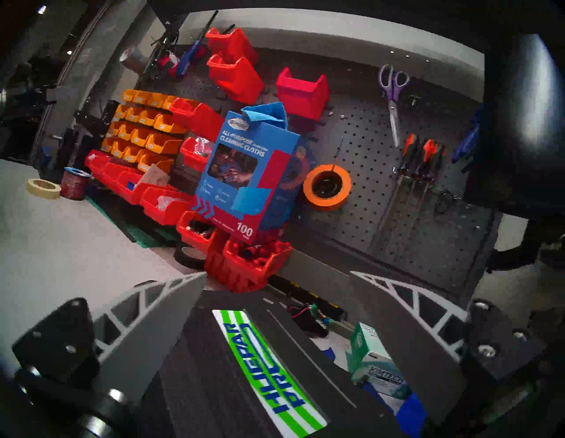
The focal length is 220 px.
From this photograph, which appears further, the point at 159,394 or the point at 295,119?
the point at 295,119

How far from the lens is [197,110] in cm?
54.4

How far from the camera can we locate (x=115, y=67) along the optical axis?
3.612 feet

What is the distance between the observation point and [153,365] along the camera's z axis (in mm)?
67

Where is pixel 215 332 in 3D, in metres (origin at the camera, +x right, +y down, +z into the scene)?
(-0.062, 0.114, 0.202)

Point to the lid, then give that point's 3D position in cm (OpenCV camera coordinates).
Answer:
(214, 382), at (-4.9, 12.4, 14.5)

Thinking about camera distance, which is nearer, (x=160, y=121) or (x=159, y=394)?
(x=159, y=394)

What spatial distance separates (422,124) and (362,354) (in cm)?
55.8

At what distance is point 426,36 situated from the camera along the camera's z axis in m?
0.602

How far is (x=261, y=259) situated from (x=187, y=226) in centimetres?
20.1

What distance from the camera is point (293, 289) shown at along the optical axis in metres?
0.647

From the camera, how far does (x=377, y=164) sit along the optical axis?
537 millimetres

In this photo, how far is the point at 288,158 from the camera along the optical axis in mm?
405

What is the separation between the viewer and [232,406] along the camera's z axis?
13.1cm

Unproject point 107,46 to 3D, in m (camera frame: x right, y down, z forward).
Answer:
(-1.142, -1.142, 1.082)

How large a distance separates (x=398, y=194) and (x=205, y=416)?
559mm

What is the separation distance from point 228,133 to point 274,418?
46.8cm
